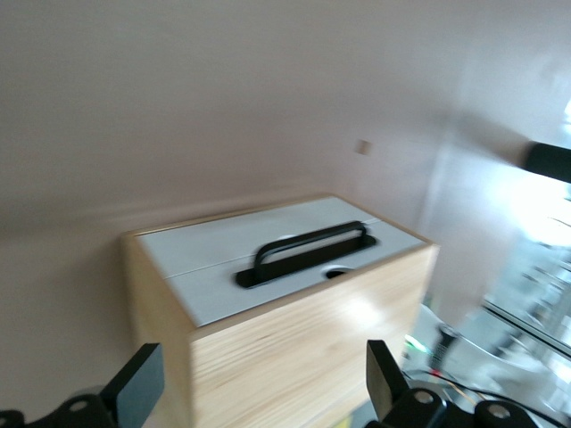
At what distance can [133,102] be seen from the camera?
0.364 metres

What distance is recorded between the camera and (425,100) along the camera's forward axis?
66.5cm

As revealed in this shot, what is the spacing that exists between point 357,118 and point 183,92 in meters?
0.297

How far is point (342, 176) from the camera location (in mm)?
608

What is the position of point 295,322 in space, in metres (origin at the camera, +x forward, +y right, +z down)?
(0.337, 0.007, 0.102)

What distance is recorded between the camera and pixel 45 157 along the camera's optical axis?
33.6 cm

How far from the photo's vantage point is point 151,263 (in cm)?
35.4

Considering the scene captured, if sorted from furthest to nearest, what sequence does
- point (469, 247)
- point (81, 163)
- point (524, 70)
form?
point (469, 247) > point (524, 70) > point (81, 163)

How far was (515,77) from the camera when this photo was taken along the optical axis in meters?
0.852

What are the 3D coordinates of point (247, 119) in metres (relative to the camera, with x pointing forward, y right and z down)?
(0.453, -0.053, -0.129)

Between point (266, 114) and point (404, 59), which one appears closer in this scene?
point (266, 114)

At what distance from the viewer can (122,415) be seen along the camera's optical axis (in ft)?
0.372

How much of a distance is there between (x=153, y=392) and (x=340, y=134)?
1.620 ft

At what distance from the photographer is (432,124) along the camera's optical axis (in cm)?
71.4

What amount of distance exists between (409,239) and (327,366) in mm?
196

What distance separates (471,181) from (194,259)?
0.838 m

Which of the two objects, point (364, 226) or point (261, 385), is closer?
point (261, 385)

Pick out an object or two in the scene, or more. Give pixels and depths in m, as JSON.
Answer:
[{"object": "handle", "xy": [309, 252], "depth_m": 0.396}]
